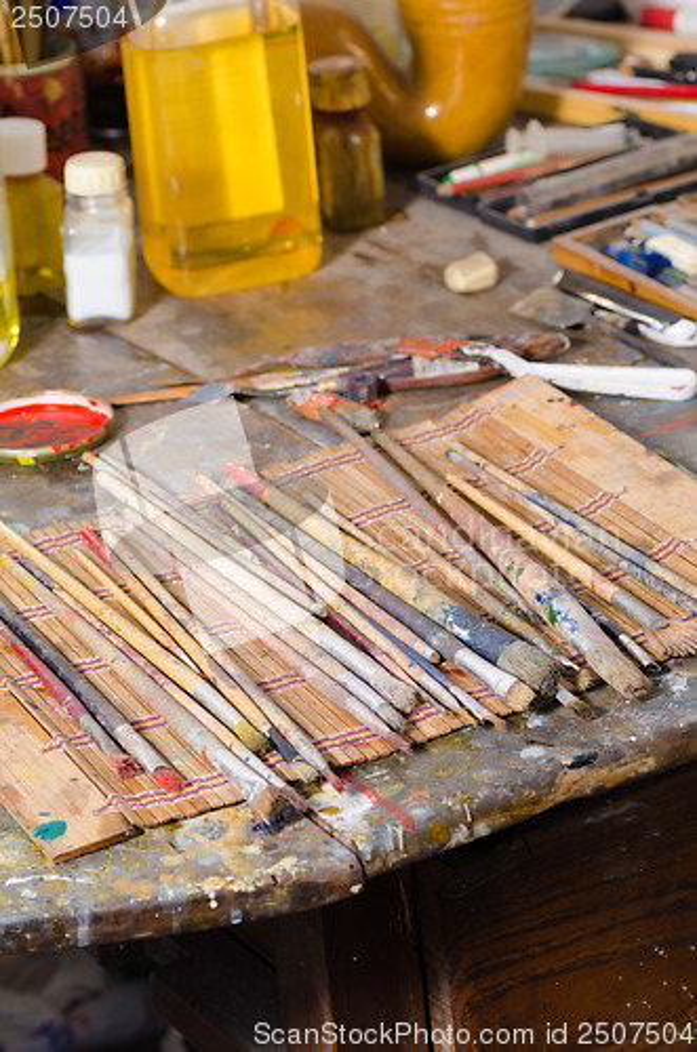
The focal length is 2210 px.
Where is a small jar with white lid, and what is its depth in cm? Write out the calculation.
Location: (97, 240)
Opposite edges: (95, 152), (100, 325)
Size in the image = √((100 - 95)² + (325 - 152)²) = 173 px
Physical size ≈ 9.9 cm
Distance from the camera = focal length × physical size / size in the image = 2210 × 9.9 / 173 = 126.5 cm
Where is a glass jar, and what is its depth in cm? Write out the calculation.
Location: (346, 144)
Opposite edges: (335, 55), (356, 228)
Size in the image = √((356 - 335)² + (228 - 55)²) = 174 px
Physical size ≈ 11.1 cm
Distance from the camera = focal length × physical size / size in the image = 2210 × 11.1 / 174 = 141.0 cm
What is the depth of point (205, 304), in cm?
134.2
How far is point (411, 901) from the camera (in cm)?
103.2
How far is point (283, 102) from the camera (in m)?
1.320
